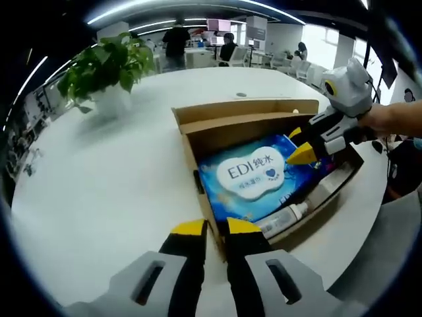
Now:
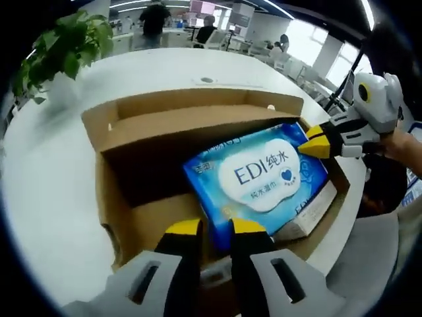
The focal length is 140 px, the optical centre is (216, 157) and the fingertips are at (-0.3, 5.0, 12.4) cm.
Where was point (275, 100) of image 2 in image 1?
[298, 105]
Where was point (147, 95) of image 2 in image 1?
[201, 106]
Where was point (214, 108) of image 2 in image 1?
[252, 115]
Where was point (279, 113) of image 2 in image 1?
[301, 114]
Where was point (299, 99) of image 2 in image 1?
[315, 101]
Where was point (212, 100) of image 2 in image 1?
[251, 109]
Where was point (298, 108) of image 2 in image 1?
[316, 108]
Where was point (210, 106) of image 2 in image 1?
[249, 114]
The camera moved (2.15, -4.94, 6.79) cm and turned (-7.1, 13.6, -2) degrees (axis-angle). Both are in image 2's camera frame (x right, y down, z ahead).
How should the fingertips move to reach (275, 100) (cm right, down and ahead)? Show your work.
Same point in image 1: (298, 105)
Lens distortion: too large to triangulate
Estimated depth ≈ 25.8 cm
Right of the camera ≈ 12.6 cm
Down from the camera ≈ -12.1 cm
Offset = (right, down, depth) - fingertips = (12.6, -12.1, 25.8) - (-0.3, 5.0, 12.4) = (12.9, -17.1, 13.4) cm
If I closed now, would that point be between the fingertips? no
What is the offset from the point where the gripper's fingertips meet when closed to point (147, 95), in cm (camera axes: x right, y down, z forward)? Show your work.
Same point in image 1: (201, 106)
Lens distortion: too large to triangulate
Estimated depth ≈ 21.3 cm
Right of the camera ≈ -12.5 cm
Down from the camera ≈ -11.2 cm
Offset = (right, down, depth) - fingertips = (-12.5, -11.2, 21.3) - (-0.3, 5.0, 12.4) = (-12.2, -16.2, 8.9) cm
If I closed now, would that point be between the fingertips? no
